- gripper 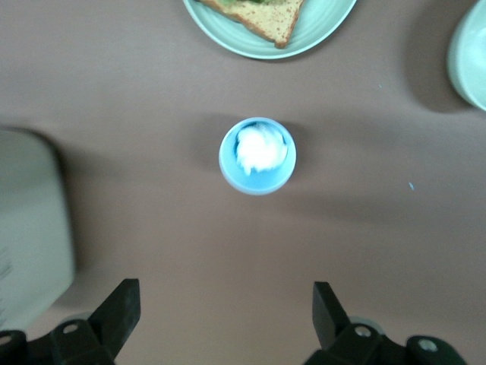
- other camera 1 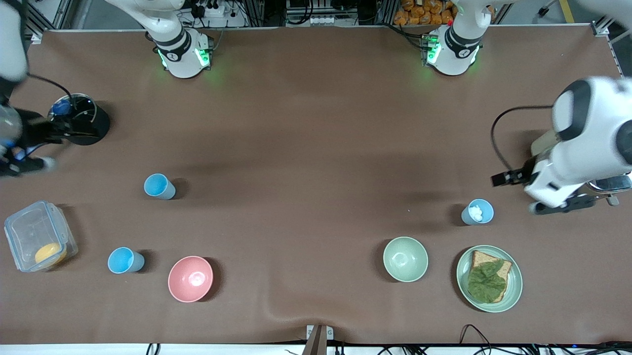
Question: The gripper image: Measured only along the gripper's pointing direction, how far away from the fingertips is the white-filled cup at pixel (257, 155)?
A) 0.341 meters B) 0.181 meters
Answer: B)

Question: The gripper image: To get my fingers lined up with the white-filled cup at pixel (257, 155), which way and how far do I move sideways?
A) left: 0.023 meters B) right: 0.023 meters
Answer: B)

